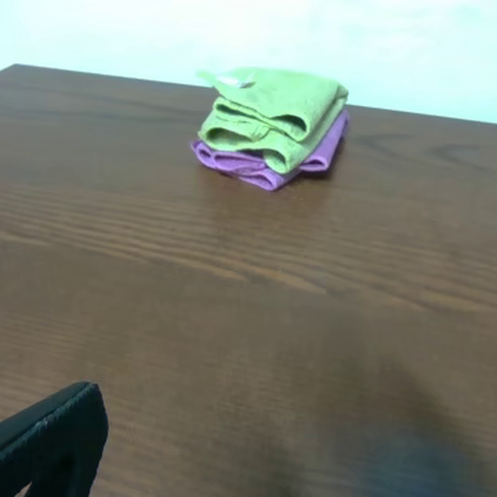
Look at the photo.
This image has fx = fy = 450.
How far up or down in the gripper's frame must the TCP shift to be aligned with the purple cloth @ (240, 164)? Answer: 4.4 cm down
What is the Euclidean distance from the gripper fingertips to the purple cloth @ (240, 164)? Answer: 35.7 cm
